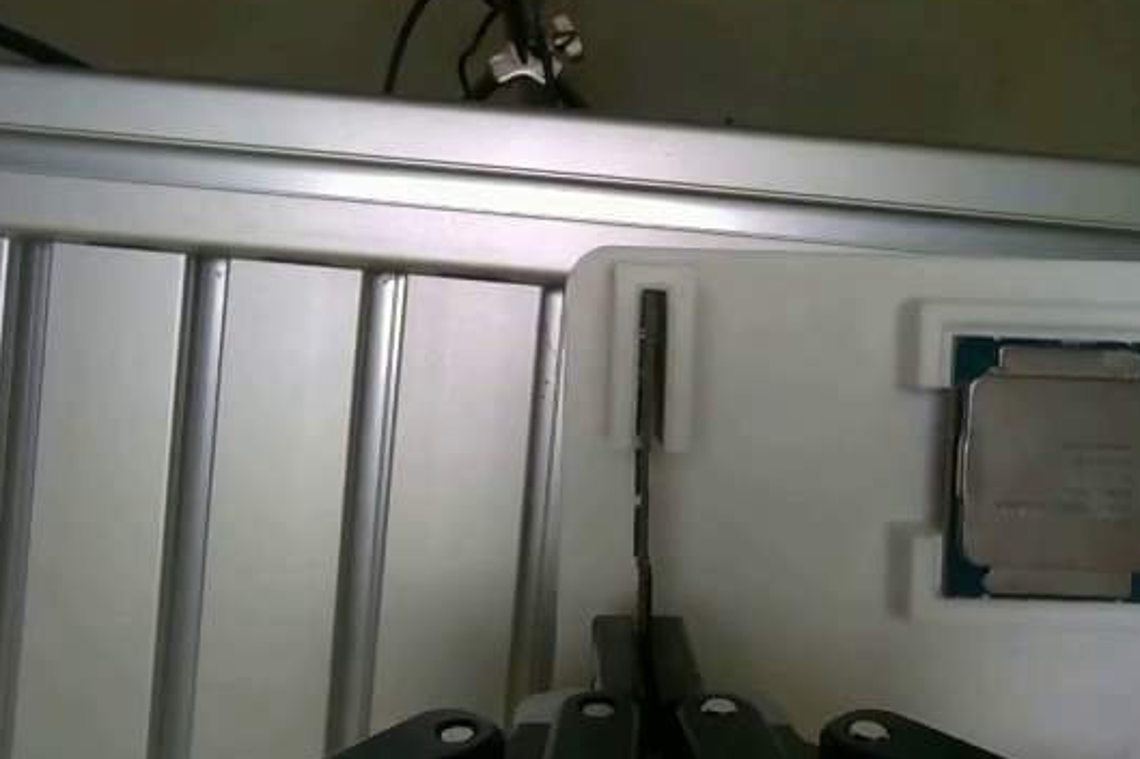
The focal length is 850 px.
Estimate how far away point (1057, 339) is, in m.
0.163
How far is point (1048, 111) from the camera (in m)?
1.031
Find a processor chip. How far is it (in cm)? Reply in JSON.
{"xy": [1065, 428], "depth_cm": 16.1}
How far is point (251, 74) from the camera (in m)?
1.014
